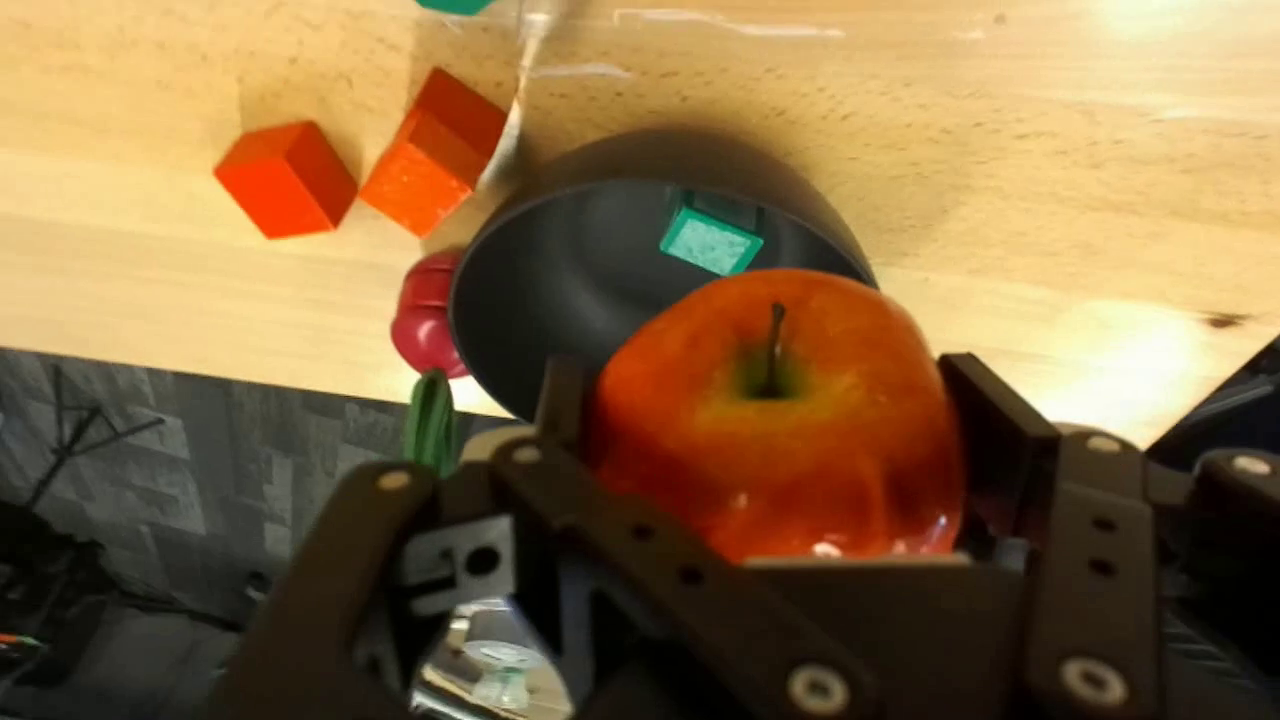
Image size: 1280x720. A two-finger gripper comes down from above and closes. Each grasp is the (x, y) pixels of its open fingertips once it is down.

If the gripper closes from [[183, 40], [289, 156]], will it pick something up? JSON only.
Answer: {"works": false, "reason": "finger_hits_object"}

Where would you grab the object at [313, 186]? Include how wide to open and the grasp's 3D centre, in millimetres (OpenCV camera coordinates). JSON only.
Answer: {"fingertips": [[249, 113], [365, 208]], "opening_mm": 56, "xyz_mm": [-139, -84, 308]}

